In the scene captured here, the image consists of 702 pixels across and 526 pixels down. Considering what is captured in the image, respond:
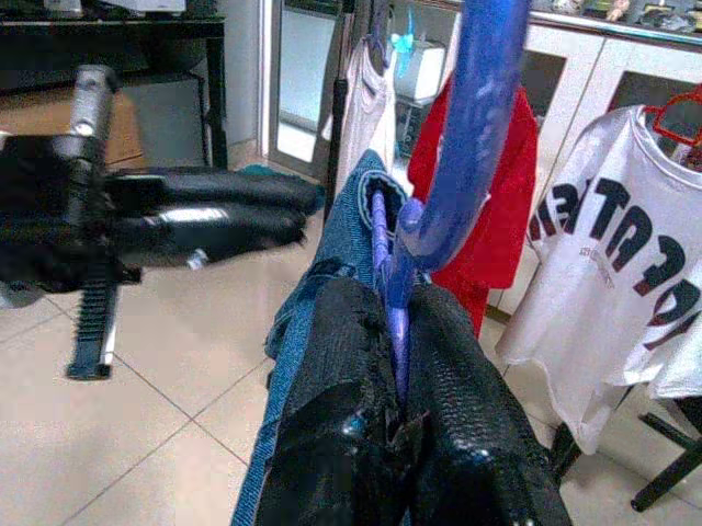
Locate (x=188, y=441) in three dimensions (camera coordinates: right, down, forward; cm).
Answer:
(-32.9, 38.3, 92.2)

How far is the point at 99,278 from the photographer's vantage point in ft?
0.576

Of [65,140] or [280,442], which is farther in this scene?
[65,140]

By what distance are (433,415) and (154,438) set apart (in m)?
1.022

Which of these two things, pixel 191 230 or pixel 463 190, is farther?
pixel 191 230

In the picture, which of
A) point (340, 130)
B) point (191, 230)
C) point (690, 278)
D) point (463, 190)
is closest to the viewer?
point (463, 190)

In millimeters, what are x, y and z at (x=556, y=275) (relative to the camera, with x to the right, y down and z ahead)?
(361, 33, 767)

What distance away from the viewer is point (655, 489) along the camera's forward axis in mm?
865

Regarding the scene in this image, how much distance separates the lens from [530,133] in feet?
1.910

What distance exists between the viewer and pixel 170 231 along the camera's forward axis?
16.6cm

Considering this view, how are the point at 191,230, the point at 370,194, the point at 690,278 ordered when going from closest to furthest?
the point at 370,194 → the point at 191,230 → the point at 690,278

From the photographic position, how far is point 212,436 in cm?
93.5

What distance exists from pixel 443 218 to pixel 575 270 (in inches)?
30.70

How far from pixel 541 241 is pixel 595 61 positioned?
0.452 metres

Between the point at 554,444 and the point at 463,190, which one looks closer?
the point at 463,190

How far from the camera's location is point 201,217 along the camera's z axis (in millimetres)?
170

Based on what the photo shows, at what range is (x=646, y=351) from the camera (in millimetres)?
611

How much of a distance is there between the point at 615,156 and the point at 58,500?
1122 mm

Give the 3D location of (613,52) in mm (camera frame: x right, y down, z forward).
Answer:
(547, -419, 913)

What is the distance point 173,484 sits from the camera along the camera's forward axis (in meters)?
0.855

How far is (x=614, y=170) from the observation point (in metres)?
0.662

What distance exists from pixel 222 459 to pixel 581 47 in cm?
113.7

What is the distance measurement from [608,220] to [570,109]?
444 millimetres
